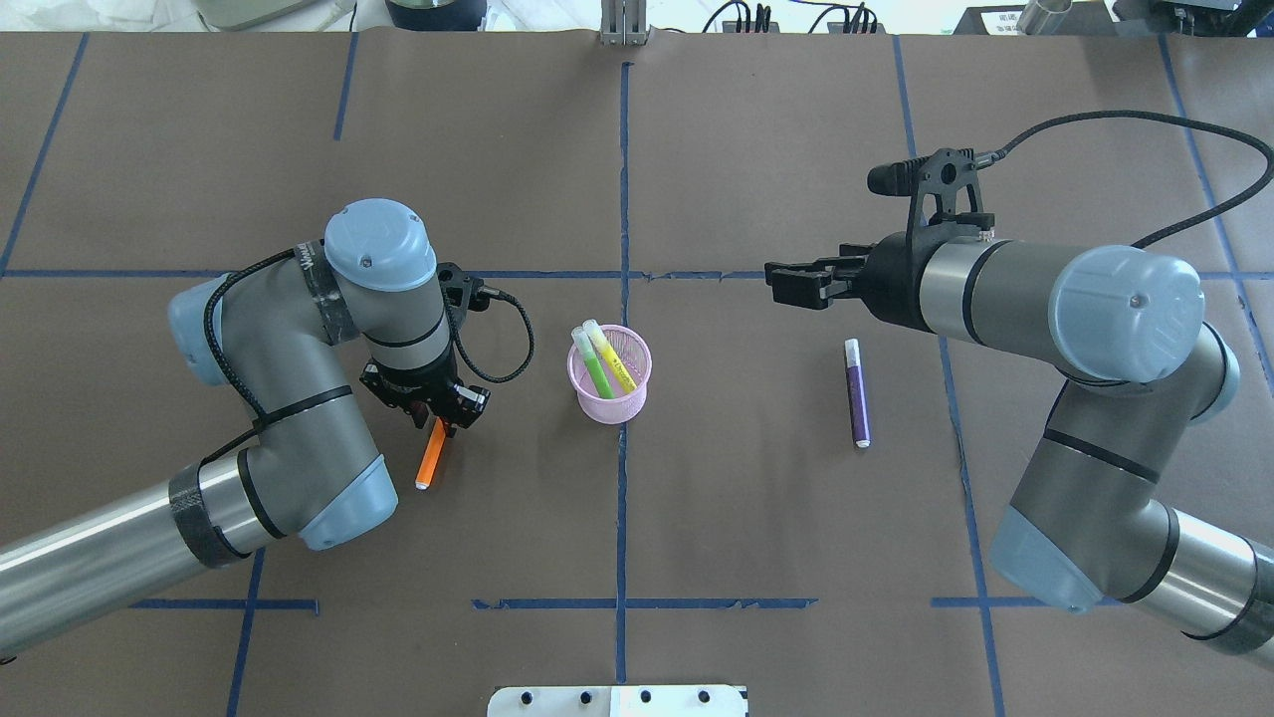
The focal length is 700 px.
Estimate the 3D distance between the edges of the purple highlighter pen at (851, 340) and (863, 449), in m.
0.14
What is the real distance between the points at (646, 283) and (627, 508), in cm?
28.7
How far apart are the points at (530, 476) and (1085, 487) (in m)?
0.55
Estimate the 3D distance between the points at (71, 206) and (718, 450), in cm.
91.0
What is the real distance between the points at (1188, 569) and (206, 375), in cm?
68.5
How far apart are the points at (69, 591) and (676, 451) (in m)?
0.55
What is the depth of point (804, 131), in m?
0.98
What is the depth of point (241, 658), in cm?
73.4
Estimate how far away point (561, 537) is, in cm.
78.3
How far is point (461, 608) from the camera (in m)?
0.76
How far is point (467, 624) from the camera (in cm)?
74.9
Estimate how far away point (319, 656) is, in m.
0.74
